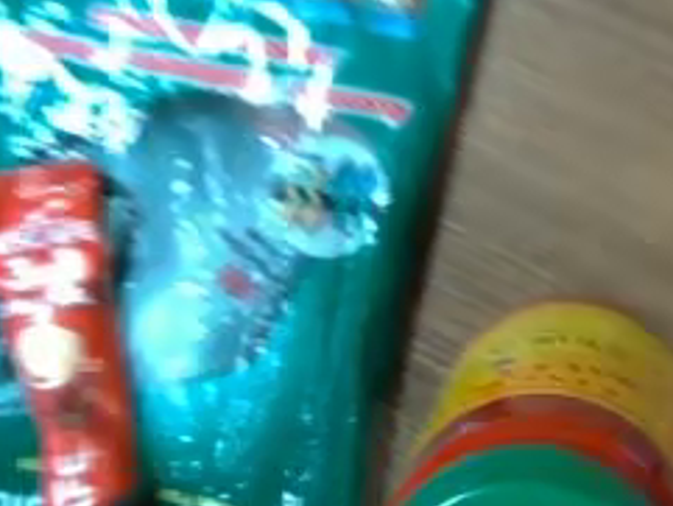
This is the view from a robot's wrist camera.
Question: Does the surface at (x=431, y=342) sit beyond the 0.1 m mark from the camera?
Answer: yes

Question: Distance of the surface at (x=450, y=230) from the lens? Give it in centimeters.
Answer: ~25.4 cm

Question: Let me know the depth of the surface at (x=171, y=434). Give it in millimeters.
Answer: ~263 mm

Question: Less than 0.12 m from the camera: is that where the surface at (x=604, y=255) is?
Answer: no

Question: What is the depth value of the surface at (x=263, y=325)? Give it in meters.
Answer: ~0.254 m

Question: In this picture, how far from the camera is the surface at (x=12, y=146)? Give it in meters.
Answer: ~0.273 m

